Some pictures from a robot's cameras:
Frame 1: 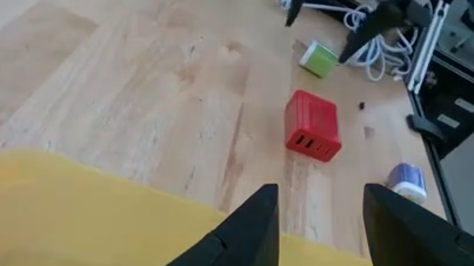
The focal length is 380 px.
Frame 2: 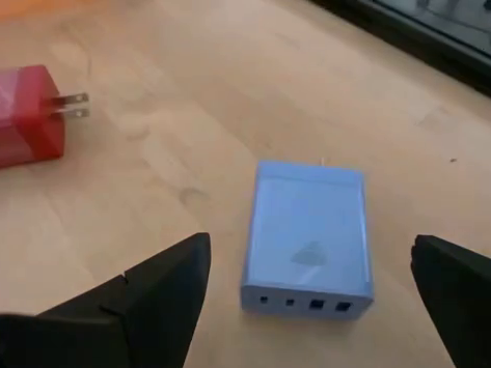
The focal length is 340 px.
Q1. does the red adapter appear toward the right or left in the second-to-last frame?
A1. right

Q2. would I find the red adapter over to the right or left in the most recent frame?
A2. left

